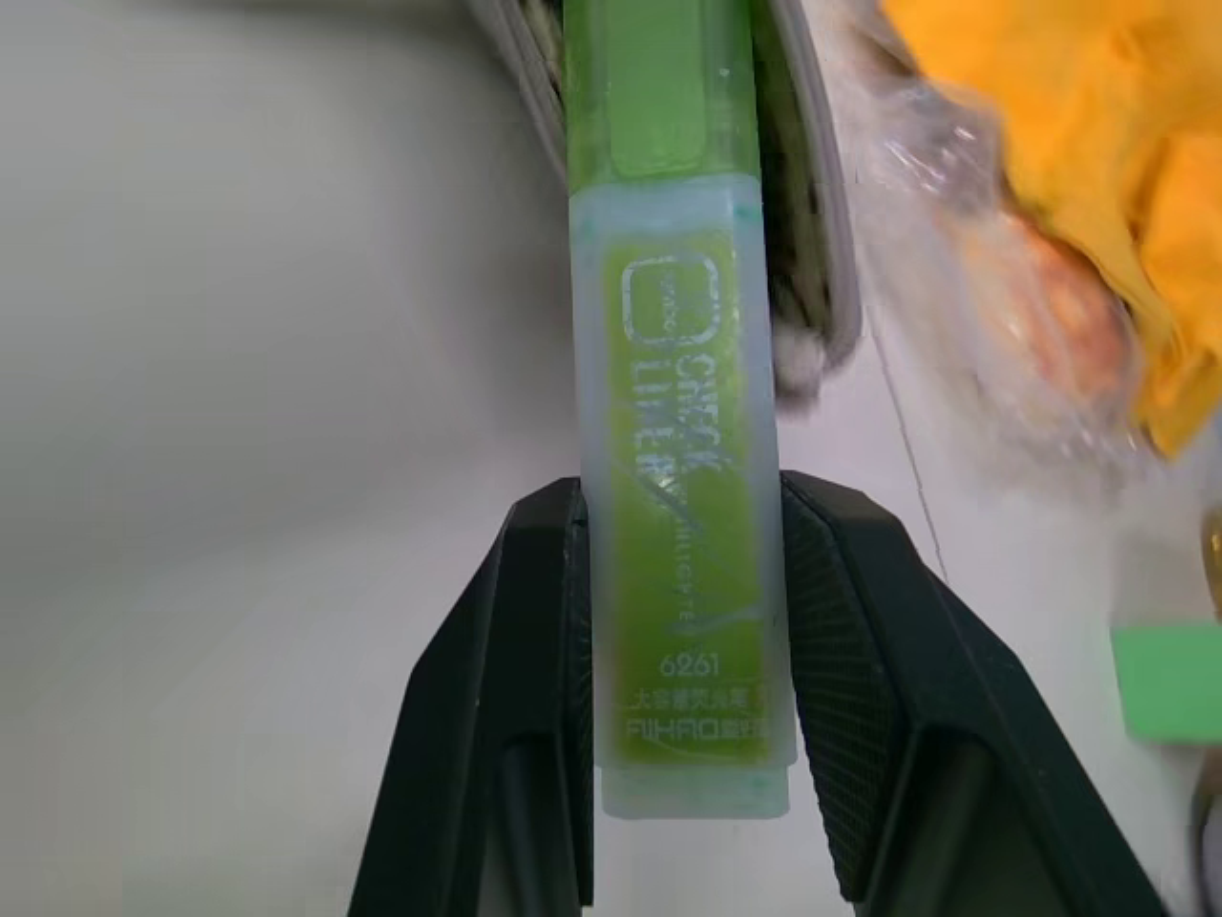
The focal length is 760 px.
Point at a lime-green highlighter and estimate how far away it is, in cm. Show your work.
Position in the image: (673, 480)
Edges: (582, 414), (773, 404)
Apparent size = √((773 − 582)² + (414 − 404)²) = 191 px
Real size ≈ 2.2 cm
Depth = focal length × real size ÷ apparent size = 760 × 2.2 ÷ 191 = 8.8 cm
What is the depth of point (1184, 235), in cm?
31.8
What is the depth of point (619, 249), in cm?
8.8
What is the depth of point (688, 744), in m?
0.087
